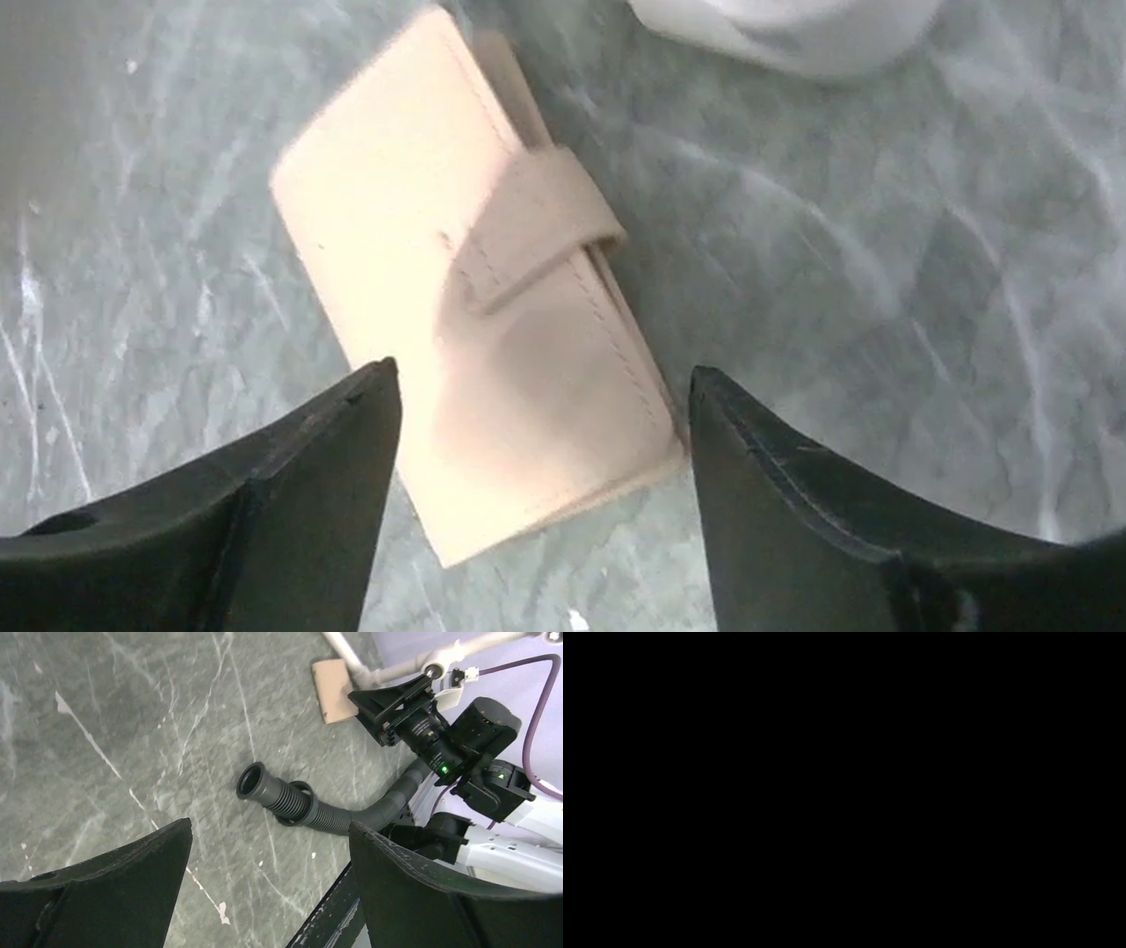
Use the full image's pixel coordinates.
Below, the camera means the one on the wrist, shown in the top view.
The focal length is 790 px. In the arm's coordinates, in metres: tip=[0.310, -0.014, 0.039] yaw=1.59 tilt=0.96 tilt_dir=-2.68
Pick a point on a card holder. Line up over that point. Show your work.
Card holder: pixel (405, 214)
Where the gripper would land: (563, 375)
Offset right in the image ≈ -0.042 m
Offset up in the image ≈ 0.034 m
Image right, in the arm's axes = (cos(yaw), sin(yaw)) = (cos(1.59), sin(1.59)) = (-0.019, 1.000)
Image up, in the arm's axes = (-sin(yaw), cos(yaw)) = (-1.000, -0.019)
Move = offset right * image right + offset up * image up = -0.042 * (-0.019, 1.000) + 0.034 * (-1.000, -0.019) = (-0.033, -0.043) m
Target = tip + move = (0.310, -0.014) + (-0.033, -0.043) = (0.277, -0.057) m
Length of the move = sqrt((-0.033)^2 + (-0.043)^2) = 0.054 m
Lined up before moving (within 0.02 m)? 0.054 >= 0.02, so no
